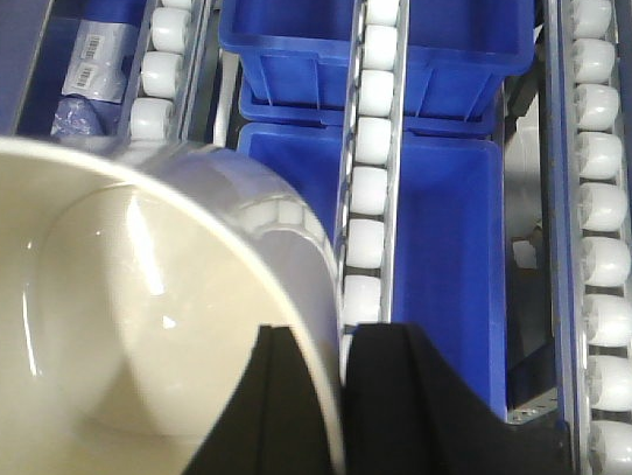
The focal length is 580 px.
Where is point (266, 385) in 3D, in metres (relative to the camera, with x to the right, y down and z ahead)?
(-0.007, 0.022, 0.089)

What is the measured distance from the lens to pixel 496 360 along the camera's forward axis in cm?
66.0

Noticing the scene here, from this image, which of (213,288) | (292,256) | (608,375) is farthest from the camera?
(608,375)

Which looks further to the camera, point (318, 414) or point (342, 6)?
point (342, 6)

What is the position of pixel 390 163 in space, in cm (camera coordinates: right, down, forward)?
(4.8, -4.8, 37.1)

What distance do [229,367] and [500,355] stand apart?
55.6 cm

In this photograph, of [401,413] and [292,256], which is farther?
[292,256]

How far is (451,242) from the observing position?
83.8 cm

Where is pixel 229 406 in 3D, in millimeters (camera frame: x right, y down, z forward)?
(-12, 24, 86)

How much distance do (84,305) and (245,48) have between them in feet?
1.718

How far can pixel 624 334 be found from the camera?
33.5 cm

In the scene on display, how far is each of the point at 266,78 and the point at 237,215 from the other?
2.111ft

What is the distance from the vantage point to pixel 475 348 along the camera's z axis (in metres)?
0.722

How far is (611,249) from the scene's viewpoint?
34.6 cm

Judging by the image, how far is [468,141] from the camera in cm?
75.9

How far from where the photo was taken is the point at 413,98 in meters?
0.710

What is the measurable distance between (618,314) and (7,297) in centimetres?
31.4

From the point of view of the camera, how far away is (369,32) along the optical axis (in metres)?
0.389

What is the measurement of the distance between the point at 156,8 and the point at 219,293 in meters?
0.311

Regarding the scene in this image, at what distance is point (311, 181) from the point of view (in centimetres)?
86.2

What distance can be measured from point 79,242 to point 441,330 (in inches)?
28.06

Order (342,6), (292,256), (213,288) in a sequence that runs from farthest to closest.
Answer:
(342,6)
(213,288)
(292,256)

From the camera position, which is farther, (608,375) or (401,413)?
(608,375)
